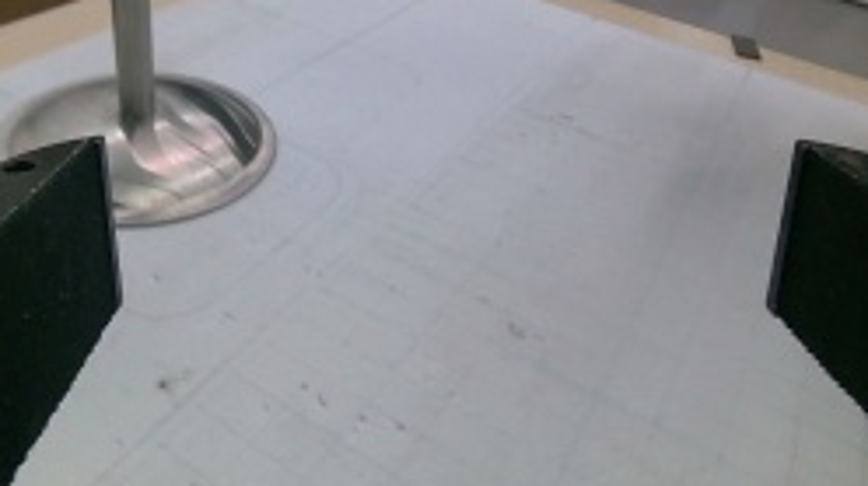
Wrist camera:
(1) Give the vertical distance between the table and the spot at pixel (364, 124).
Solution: 0 millimeters
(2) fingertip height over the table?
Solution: 169 millimeters
